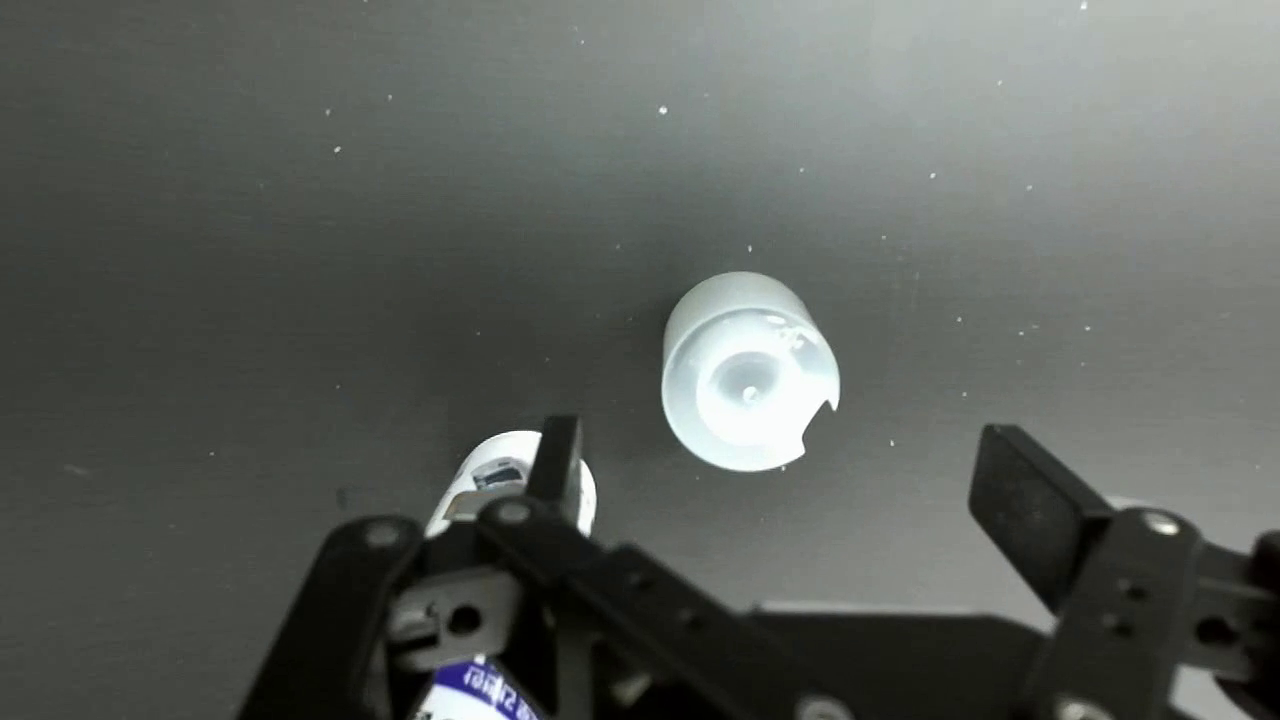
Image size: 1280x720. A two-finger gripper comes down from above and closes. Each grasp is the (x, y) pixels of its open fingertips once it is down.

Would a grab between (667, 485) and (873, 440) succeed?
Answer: No

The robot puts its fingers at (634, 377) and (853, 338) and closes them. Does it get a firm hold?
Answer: Yes

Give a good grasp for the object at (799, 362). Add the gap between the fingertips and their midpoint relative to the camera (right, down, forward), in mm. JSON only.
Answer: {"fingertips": [[637, 390], [853, 336]], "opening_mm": 82, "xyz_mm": [36, 0, 271]}

